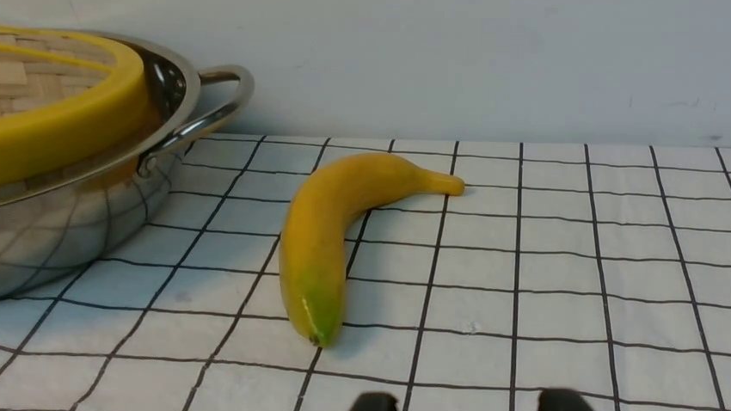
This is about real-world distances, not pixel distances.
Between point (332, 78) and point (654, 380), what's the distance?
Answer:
30.3 cm.
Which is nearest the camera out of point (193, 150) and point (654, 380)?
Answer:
Point (654, 380).
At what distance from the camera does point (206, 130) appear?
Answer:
41.7 cm.
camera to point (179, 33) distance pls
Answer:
53.5 cm.
